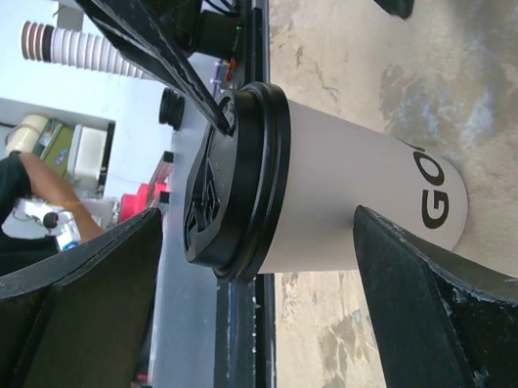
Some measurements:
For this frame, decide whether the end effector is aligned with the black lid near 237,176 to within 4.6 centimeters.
Yes

